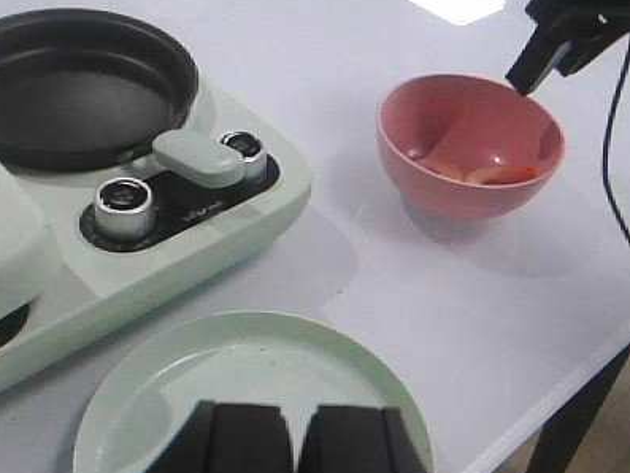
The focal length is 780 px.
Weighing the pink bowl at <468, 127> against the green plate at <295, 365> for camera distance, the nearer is the green plate.
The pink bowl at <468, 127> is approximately 5.3 in in width.
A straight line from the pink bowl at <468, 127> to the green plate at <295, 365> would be 10.3 in long.
